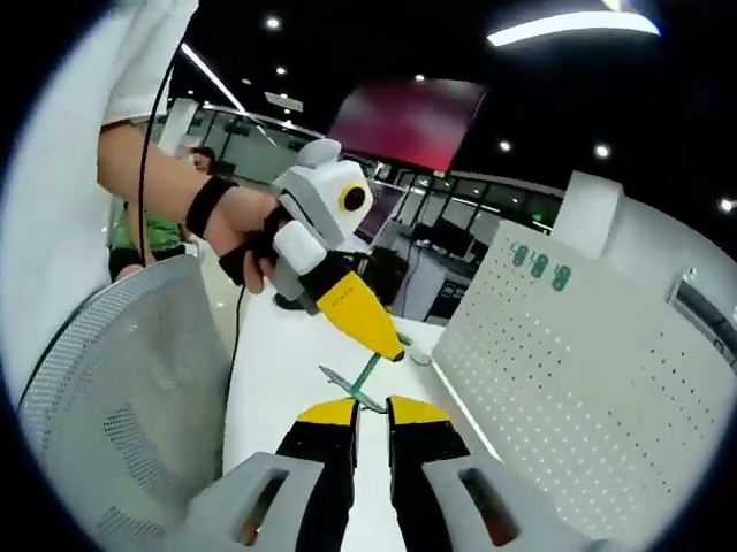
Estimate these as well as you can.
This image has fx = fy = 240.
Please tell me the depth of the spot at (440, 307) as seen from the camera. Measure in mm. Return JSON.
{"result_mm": 2443}

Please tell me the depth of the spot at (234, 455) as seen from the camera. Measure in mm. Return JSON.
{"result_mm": 187}

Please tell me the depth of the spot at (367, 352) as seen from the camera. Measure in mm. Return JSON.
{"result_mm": 500}

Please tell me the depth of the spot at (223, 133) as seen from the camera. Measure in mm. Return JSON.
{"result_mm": 4530}

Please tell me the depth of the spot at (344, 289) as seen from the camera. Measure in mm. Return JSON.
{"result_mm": 126}

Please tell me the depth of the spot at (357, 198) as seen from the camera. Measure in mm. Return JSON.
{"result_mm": 197}

